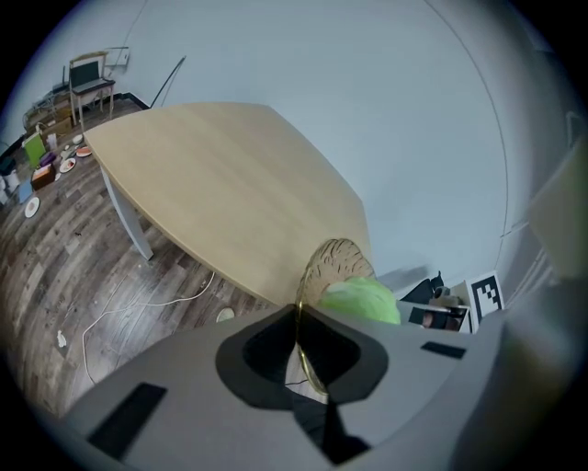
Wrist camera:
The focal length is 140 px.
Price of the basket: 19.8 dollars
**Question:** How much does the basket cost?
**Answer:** The basket costs 19.8 dollars.

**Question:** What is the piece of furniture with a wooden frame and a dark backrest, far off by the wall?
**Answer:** It is a chair.

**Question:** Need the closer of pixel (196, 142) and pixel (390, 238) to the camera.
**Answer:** Pixel (196, 142).

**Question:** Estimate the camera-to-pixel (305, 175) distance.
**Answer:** ~20.9 inches.

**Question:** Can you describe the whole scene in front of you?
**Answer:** I see a room with pale walls and a wood-look floor, with a large light wood-topped table in the middle. A woven basket and something round and green are just beyond my gripper. Assorted items are scattered on the floor at the far left, and there is a black-and-white patterned marker on the right.

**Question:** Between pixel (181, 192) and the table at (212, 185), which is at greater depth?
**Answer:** The table at (212, 185).

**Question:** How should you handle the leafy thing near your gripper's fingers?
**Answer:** Grip it gently around its sides so that it isn't crushed or dented.

